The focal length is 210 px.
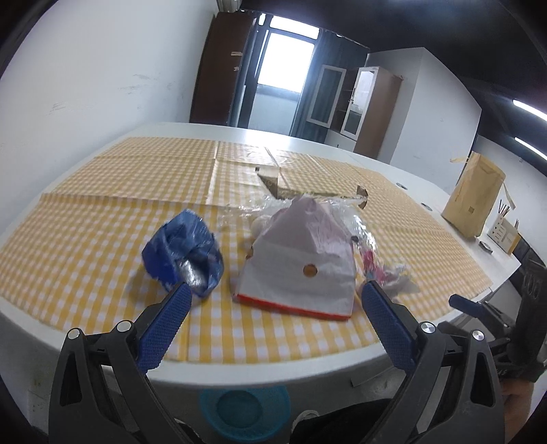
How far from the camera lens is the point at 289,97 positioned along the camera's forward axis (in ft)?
10.387

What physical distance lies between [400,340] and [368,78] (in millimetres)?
3000

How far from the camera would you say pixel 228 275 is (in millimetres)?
247

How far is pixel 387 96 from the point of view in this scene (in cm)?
198.6

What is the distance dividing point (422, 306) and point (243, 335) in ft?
0.925

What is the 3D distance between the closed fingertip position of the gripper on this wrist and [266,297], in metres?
0.099

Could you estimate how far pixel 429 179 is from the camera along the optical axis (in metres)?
2.398

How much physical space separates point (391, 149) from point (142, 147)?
259.1cm

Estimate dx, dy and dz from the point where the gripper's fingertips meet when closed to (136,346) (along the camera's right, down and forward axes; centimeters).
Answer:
(-5.5, 1.3, -7.2)

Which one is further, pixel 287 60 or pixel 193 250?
pixel 287 60

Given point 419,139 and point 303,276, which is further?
point 419,139

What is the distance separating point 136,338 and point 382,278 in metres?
0.263

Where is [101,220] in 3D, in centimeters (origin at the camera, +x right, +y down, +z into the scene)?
(-28.2, -0.9, 25.2)

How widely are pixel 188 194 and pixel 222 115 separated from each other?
6.957 feet

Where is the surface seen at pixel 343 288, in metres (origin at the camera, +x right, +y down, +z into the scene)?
(0.078, 0.073, 0.231)

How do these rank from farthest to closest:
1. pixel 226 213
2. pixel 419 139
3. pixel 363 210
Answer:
pixel 419 139 > pixel 363 210 > pixel 226 213

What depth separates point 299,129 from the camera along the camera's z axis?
3.155 m

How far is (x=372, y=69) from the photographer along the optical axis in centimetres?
188.9

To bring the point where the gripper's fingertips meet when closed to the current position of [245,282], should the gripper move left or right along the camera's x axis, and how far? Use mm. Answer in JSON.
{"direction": "left", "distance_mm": 33}

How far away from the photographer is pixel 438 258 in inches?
15.97

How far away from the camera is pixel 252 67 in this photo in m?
2.573

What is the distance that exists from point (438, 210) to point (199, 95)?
7.865ft

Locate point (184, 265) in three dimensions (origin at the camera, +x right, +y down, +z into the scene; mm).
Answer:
(-93, 40, 197)

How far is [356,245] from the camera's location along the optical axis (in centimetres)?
25.6

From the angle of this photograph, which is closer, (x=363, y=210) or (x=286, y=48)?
(x=363, y=210)

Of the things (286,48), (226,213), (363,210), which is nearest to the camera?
(226,213)

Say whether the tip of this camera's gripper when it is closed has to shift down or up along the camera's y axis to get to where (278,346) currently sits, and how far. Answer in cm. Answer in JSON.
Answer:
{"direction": "down", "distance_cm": 8.4}
